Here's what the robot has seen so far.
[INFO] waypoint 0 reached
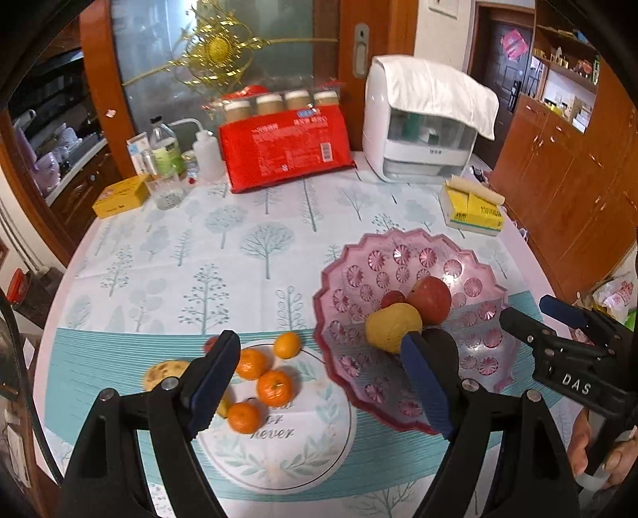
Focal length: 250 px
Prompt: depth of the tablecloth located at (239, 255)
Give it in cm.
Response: 40.1

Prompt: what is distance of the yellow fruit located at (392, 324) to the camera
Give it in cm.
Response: 25.1

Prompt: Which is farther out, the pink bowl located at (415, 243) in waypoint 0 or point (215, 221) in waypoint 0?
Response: point (215, 221) in waypoint 0

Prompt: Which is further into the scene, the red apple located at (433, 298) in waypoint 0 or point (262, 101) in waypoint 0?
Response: point (262, 101) in waypoint 0

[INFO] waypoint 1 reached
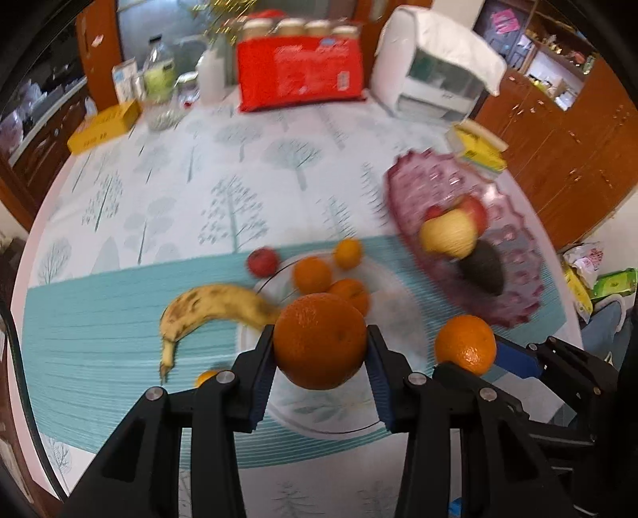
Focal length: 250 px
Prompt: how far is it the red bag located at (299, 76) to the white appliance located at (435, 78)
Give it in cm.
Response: 30.4

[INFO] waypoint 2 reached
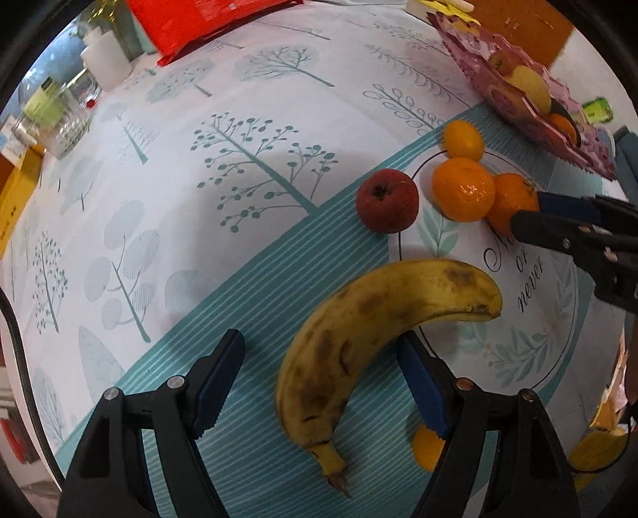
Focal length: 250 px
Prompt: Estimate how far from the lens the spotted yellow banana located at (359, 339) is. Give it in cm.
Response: 9.3

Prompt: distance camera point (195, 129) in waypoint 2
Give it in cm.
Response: 15.6

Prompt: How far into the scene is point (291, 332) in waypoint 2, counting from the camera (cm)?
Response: 12.2

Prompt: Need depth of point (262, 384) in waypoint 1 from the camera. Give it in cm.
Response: 8.2

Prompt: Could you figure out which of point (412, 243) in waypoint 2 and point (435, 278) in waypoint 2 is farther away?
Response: point (412, 243) in waypoint 2

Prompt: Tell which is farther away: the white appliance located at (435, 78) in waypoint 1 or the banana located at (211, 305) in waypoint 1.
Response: white appliance

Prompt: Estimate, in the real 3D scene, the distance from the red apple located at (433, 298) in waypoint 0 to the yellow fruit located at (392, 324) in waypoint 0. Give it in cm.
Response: 7.1

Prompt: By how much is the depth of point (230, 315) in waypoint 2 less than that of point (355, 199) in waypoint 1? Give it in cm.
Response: 20.7

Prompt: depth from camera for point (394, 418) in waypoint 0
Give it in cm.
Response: 19.2

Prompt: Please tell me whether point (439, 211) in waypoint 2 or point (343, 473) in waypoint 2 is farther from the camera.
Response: point (439, 211) in waypoint 2

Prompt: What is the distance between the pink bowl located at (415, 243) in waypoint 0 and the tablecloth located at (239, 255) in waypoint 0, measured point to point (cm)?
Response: 28.3

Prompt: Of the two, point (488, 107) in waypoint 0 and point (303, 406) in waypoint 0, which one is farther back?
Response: point (488, 107) in waypoint 0

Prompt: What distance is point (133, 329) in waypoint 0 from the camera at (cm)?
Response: 30.9

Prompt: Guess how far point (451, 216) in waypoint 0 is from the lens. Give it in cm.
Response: 43.0

